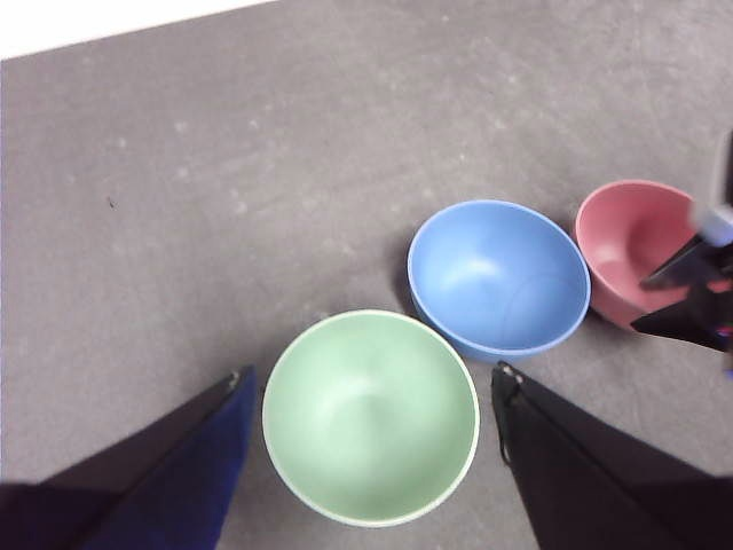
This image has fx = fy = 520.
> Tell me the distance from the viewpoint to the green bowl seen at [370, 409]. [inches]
roughly 16.9 in
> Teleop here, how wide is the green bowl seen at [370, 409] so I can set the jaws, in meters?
roughly 0.149 m
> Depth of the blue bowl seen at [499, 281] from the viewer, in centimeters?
roughly 49.5 cm
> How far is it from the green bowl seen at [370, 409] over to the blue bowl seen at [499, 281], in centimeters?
roughly 17.5 cm
